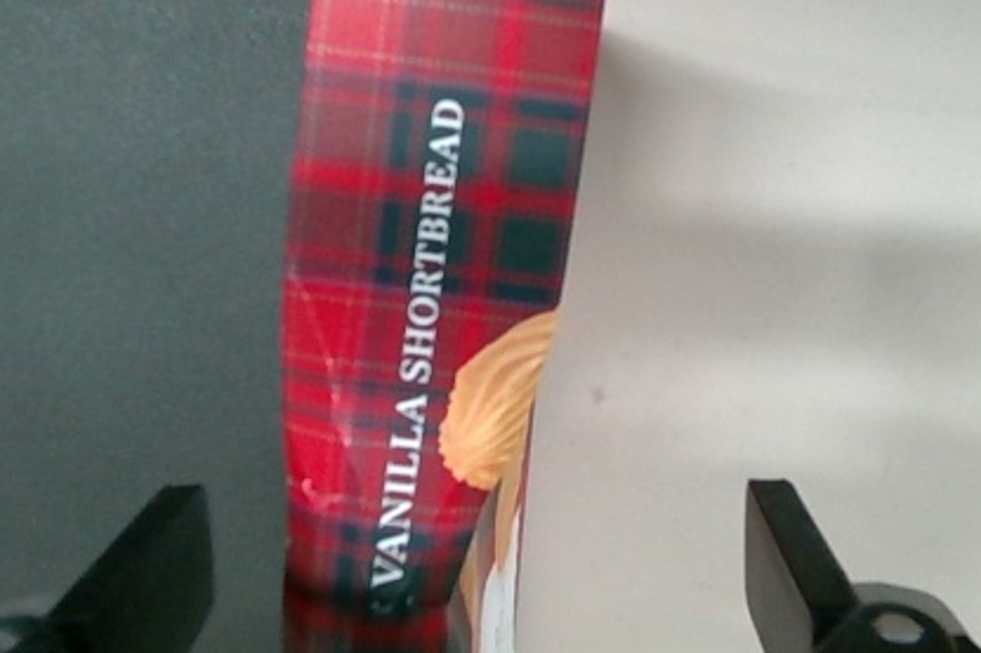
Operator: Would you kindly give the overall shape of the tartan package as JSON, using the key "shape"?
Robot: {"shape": "long and narrow"}
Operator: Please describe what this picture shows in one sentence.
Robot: A red tartan package labelled "VANILLA SHORTBREAD", with a picture of a ridged biscuit on it, sits between a dark grey-green surface and a pale one, with two black gripper fingers at the lower corners.
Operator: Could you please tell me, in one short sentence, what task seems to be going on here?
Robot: The gripper seems to be lining up to pick up a package, with its open jaws on either side of it.
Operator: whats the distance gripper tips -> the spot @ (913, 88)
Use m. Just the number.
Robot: 0.154
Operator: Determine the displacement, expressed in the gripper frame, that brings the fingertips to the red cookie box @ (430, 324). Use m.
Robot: left 0.003, up 0.041, back 0.032
